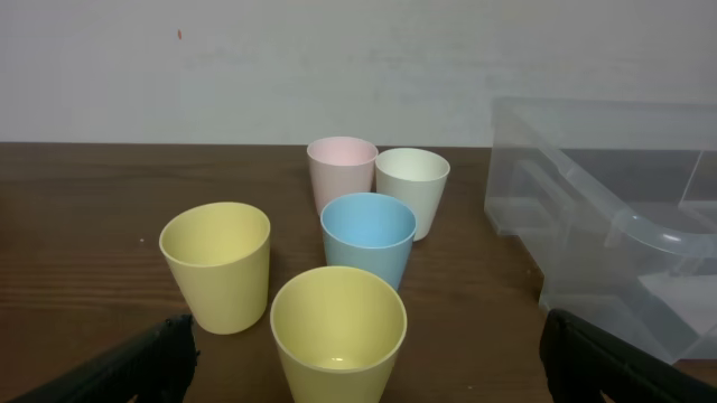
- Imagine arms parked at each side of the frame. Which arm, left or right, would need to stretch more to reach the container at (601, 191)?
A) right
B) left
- B) left
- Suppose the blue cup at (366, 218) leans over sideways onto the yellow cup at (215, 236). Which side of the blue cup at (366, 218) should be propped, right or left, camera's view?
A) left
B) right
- A) left
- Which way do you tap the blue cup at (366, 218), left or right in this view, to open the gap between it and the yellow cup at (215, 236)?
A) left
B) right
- B) right
